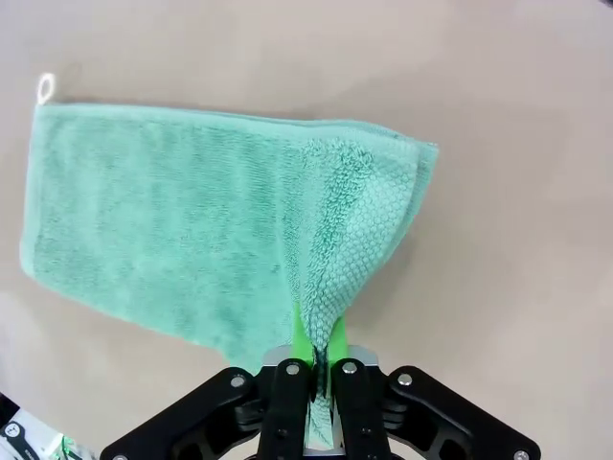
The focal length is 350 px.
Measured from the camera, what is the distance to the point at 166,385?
0.932 ft

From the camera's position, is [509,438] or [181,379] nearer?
[509,438]

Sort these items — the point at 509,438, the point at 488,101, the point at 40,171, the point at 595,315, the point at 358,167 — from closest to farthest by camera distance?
the point at 509,438 < the point at 358,167 < the point at 488,101 < the point at 595,315 < the point at 40,171

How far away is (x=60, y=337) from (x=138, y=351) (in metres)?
0.113

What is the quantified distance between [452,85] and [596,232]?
0.510 ft

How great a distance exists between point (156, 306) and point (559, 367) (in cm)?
33.1

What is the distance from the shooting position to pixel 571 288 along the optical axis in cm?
21.0

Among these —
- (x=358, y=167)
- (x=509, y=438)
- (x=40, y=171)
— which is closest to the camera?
(x=509, y=438)

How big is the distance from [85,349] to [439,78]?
0.389 m

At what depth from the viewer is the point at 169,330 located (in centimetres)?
24.2

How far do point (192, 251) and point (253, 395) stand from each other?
0.438ft

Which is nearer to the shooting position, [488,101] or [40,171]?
[488,101]

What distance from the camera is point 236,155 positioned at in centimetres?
19.2

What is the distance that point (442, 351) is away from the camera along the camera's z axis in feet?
0.777

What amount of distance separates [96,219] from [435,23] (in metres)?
0.272

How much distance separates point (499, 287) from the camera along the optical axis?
0.717ft

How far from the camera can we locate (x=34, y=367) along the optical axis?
32.3cm

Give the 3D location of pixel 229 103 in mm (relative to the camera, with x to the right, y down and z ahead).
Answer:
(-51, -88, 213)

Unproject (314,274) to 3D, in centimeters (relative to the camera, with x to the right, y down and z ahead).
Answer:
(0.2, 1.3, 12.5)

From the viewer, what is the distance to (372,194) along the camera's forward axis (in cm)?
11.3

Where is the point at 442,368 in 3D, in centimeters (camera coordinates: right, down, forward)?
(10.3, 10.0, 24.0)

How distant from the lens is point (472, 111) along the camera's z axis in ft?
0.632
